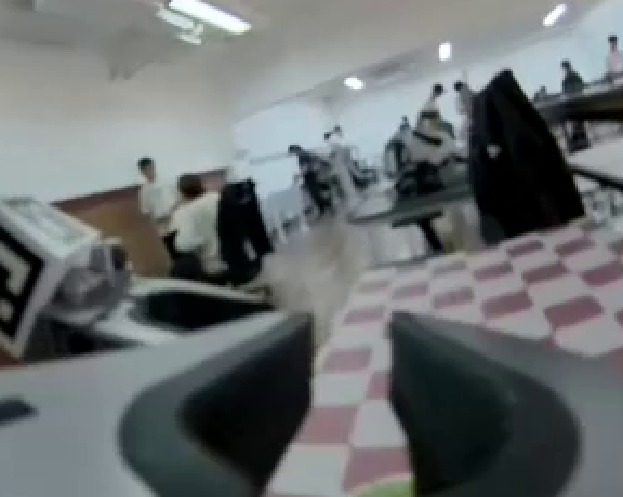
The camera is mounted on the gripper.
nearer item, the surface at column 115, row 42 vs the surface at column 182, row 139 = surface at column 115, row 42
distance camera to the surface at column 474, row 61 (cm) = 444
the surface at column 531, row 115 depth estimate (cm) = 69
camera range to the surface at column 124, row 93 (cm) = 359
